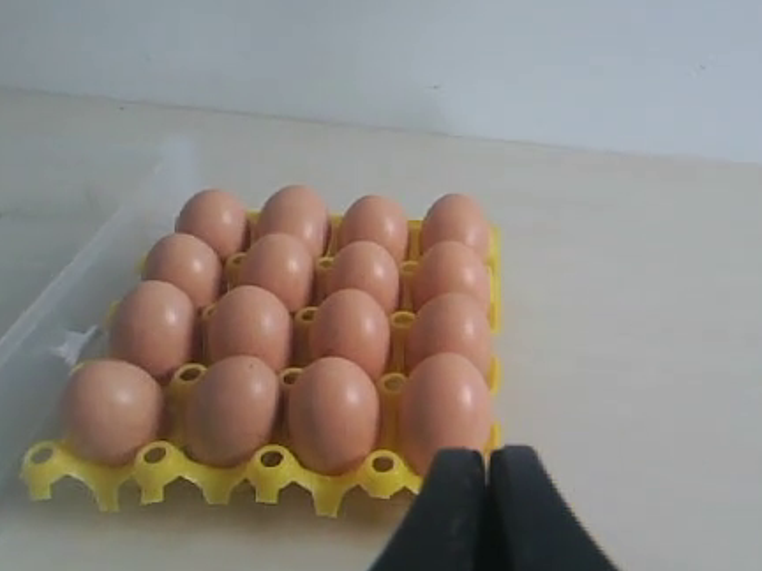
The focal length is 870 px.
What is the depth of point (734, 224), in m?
0.643
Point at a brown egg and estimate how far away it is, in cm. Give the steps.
Position in the image: (447, 400)
Edges: (399, 426), (488, 389)
Apparent size = √((488 − 399)² + (426 − 389)²) = 96 px
Real size ≈ 4.4 cm
Distance from the camera = focal length × real size / apparent size = 870 × 4.4 / 96 = 39.9 cm
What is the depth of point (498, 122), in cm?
74.5
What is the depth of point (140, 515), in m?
0.403
